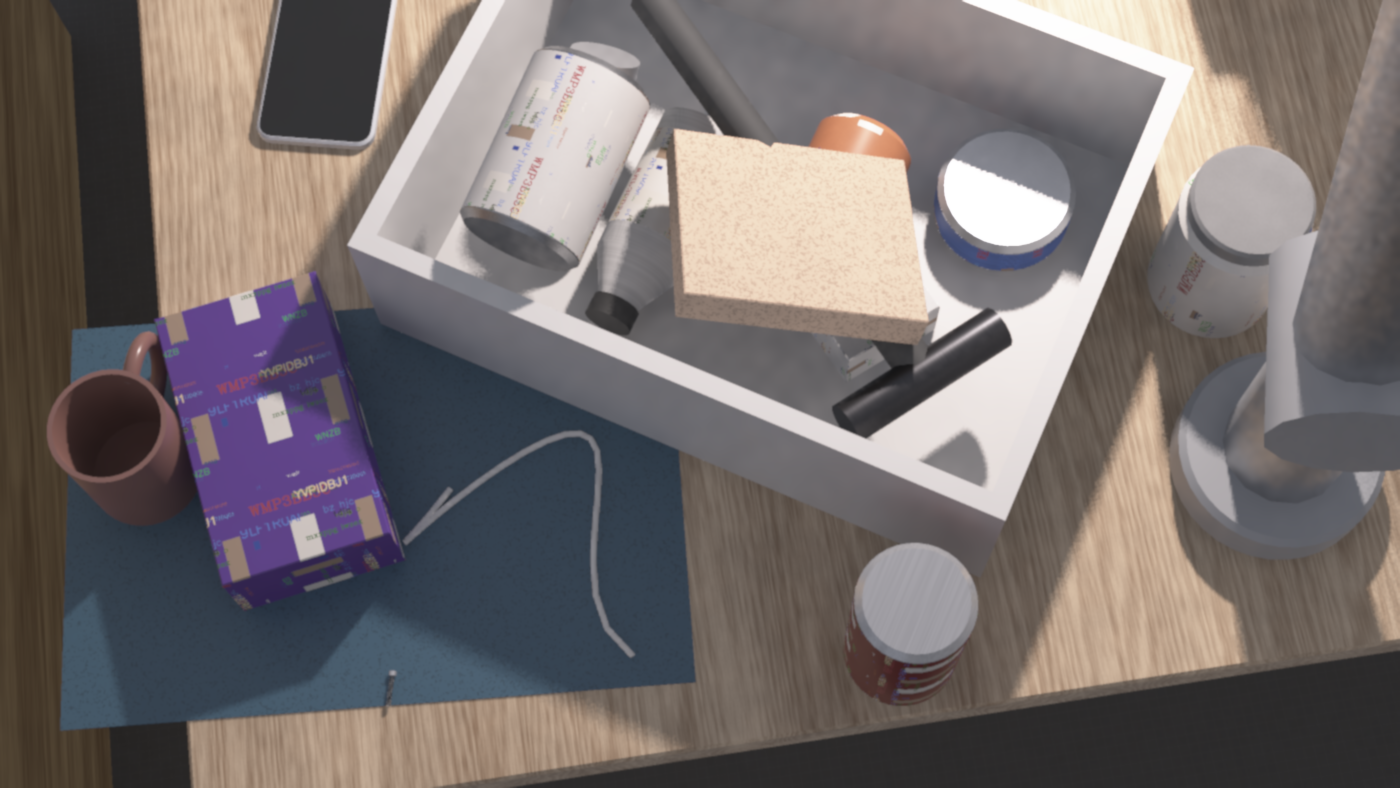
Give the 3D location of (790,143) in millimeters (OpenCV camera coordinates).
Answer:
(58, -160, 1335)

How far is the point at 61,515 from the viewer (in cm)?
181.3

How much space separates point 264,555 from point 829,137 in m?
0.42

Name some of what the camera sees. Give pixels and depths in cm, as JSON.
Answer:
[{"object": "can", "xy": [1004, 199], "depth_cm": 128.1}, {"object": "jar", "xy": [1228, 239], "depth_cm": 117.8}]

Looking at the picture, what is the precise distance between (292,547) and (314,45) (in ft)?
1.17

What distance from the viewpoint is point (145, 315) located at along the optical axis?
6.560 ft

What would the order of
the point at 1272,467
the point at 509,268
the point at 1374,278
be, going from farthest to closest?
the point at 509,268 > the point at 1272,467 > the point at 1374,278

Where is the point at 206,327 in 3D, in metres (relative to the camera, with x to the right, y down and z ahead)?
(-0.292, -0.039, 1.236)

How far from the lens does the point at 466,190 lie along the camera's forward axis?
1.32 m

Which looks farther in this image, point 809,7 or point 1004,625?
point 809,7

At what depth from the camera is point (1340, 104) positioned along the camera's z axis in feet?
4.41

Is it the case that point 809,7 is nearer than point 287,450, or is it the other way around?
point 287,450

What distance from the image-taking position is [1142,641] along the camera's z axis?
4.022ft

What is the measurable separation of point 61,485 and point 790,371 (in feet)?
2.71

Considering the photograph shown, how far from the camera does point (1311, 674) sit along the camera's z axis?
1.86 metres

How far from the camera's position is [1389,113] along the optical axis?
804 mm

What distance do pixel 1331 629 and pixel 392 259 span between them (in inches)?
23.10

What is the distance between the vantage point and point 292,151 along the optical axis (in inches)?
52.85
